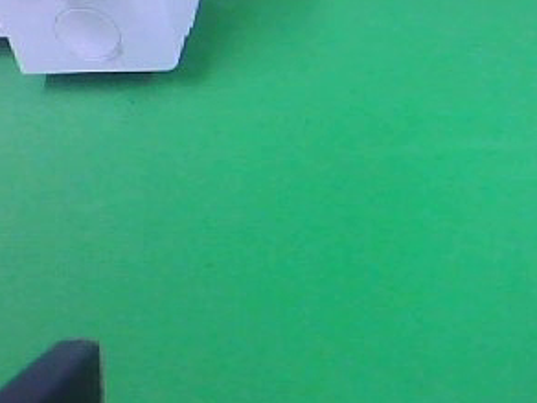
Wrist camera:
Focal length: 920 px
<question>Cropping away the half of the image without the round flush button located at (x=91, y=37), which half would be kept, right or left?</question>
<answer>left</answer>
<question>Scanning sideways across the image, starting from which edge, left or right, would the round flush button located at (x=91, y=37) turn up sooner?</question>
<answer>left</answer>
